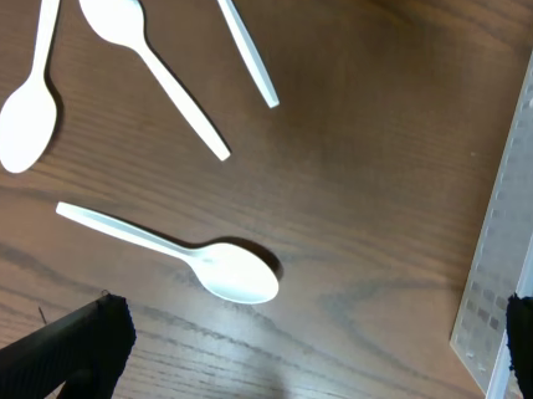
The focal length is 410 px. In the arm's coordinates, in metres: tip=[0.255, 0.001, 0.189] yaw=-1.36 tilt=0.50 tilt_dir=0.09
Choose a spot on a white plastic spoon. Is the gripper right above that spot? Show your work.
White plastic spoon: at (29, 113)
Where the gripper would land: (294, 232)
Offset right in the image: about -0.186 m
Offset up in the image: about 0.080 m
Image right, in the arm's axes = (cos(yaw), sin(yaw)) = (cos(-1.36), sin(-1.36)) = (0.209, -0.978)
Image up, in the arm's axes = (-sin(yaw), cos(yaw)) = (0.978, 0.209)
Move = offset right * image right + offset up * image up = -0.186 * (0.209, -0.978) + 0.080 * (0.978, 0.209) = (0.039, 0.199) m
New position = tip + move = (0.255, 0.001) + (0.039, 0.199) = (0.294, 0.200) m
Length of the move = sqrt(0.039^2 + 0.199^2) = 0.203 m
Lined up (within 0.02 m)? 0.203 >= 0.02, so no
